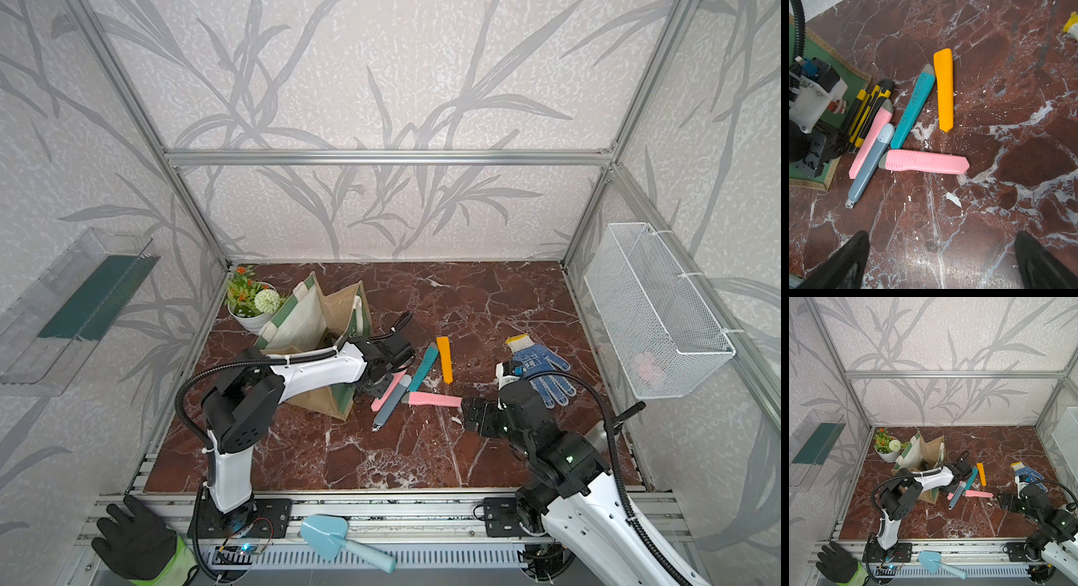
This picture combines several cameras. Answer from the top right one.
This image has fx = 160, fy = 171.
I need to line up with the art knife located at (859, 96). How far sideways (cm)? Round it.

Roughly 17 cm left for the art knife located at (859, 96).

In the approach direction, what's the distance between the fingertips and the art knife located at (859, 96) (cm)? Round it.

Close to 27 cm.

